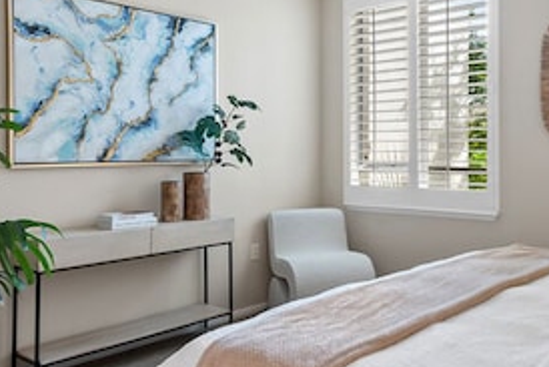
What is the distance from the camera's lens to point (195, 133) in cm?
386

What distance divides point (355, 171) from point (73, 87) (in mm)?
2091

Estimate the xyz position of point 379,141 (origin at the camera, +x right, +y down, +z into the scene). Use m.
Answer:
(0.81, -0.32, 4.39)

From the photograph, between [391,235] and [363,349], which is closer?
[363,349]

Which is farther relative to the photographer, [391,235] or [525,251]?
[391,235]

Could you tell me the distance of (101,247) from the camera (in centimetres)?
329

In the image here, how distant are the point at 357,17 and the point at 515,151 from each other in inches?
65.8

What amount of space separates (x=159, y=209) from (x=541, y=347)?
2.79 metres

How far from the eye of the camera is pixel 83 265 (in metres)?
3.23

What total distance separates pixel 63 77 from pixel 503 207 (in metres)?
2.72

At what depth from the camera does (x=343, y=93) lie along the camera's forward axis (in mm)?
4581

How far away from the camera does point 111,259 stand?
3335 millimetres

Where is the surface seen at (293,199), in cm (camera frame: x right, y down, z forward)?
(17, 12, 464)

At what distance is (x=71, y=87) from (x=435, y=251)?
2514 mm

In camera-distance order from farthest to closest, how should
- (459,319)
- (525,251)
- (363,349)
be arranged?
(525,251)
(459,319)
(363,349)

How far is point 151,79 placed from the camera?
3.78 m

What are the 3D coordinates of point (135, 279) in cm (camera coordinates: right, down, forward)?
(-80, 57, 379)

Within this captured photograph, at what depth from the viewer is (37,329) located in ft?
10.2

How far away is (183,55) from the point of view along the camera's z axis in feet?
12.8

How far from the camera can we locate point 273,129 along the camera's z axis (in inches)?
176

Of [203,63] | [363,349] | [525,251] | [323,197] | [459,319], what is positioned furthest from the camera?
[323,197]

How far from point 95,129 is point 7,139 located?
449 mm

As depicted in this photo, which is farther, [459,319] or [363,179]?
[363,179]
